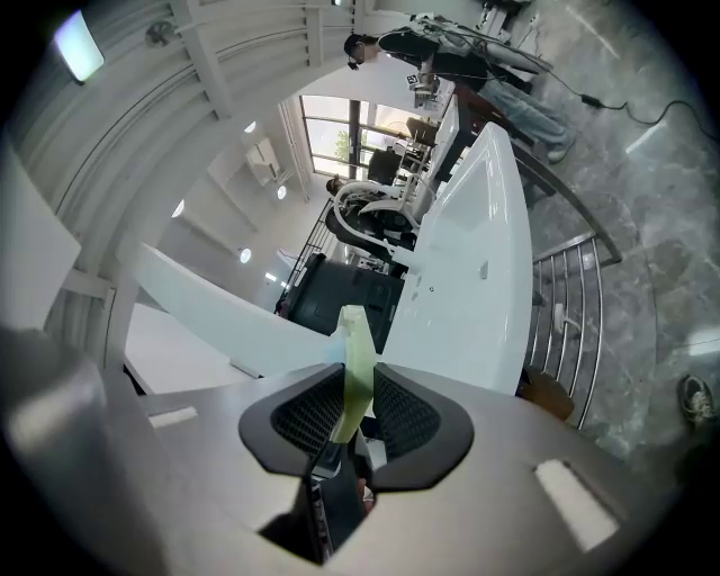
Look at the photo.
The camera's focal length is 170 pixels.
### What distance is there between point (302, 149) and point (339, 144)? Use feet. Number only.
4.2

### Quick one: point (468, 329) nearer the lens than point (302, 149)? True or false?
true

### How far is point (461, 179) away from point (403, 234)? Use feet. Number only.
3.4

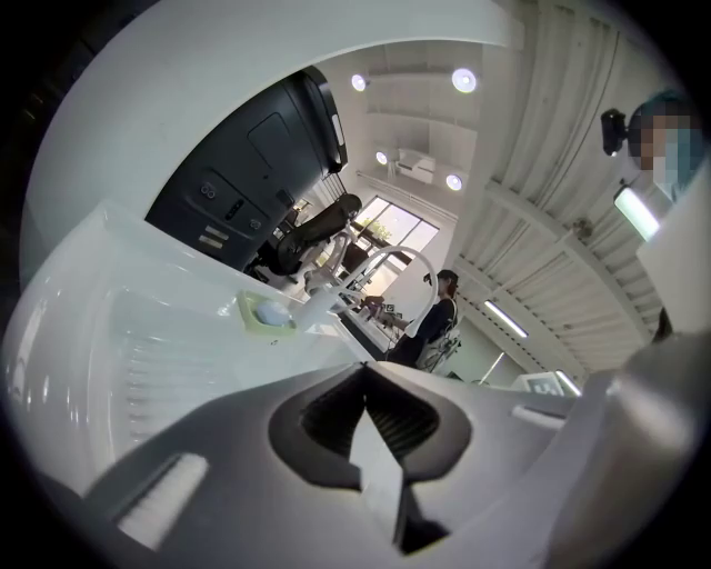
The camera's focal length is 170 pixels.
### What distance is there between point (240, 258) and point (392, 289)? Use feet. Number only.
15.0

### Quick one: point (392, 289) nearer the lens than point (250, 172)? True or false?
false

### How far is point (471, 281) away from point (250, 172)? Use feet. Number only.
13.2

